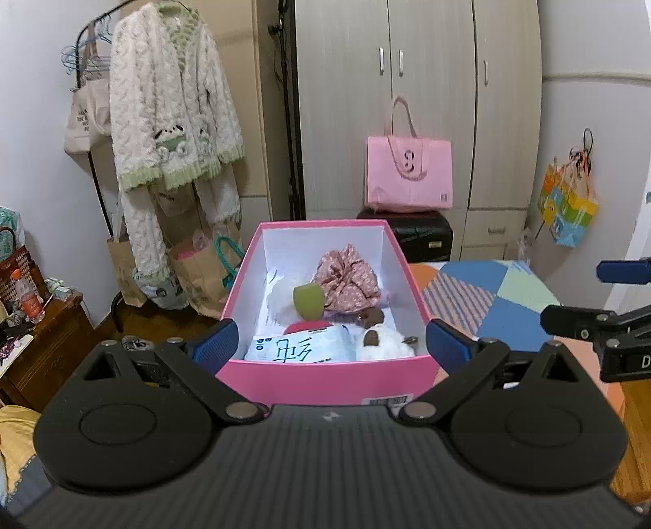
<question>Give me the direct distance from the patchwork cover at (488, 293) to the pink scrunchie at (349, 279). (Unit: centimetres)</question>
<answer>25.5 centimetres</answer>
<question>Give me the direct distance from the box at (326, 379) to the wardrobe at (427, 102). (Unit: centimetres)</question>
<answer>108.0 centimetres</answer>
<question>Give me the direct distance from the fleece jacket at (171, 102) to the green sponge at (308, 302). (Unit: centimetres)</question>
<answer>79.0 centimetres</answer>
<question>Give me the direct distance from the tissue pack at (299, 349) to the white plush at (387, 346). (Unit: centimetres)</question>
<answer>9.2 centimetres</answer>
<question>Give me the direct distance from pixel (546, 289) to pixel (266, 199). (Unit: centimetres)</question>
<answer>113.8 centimetres</answer>
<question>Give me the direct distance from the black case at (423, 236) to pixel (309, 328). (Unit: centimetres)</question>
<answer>75.3 centimetres</answer>
